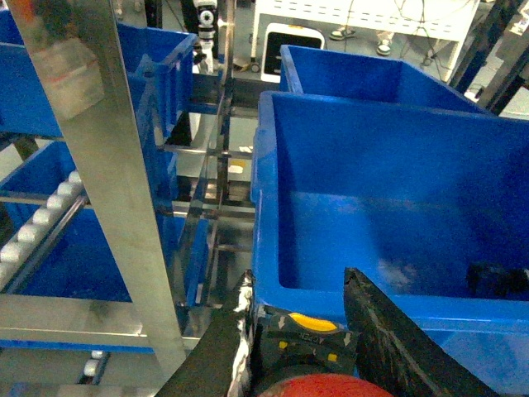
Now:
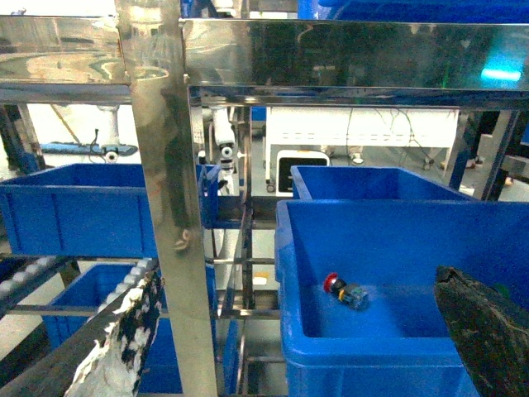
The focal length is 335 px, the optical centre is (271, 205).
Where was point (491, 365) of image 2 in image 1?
on the gripper
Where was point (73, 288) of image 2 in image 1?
[30, 165]
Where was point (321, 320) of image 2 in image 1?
[296, 232]
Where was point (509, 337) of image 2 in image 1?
on the gripper
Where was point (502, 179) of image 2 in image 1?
[515, 88]
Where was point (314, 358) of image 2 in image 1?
hidden
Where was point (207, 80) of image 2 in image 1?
out of view
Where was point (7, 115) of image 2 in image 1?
out of view
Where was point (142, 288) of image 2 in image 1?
on the gripper
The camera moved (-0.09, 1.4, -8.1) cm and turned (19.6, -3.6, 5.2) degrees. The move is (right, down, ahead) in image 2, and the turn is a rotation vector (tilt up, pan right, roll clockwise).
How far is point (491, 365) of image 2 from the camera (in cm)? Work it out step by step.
In image 1: it moves with the camera, so can't triangulate
Depth by eye ≈ 8.0 cm
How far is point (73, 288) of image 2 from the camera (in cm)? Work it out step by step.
In image 1: (30, 165)
Lens distortion: small
Without the rotation = (30, 165) rotated by (-19.6, 3.6, -5.2) degrees = (57, 301)
Parallax in x = 57 - 73 = -16 px
Pixels from centre = 57 - 271 = -214 px
Depth = (focal length * move right - pixels from centre * move ahead) / parallax = (335 * (-0.09) - (-214) * (-8.1)) / (-16) = (-30.15 - 1733.4) / (-16) = -1763.55 / (-16) = 110.2 cm
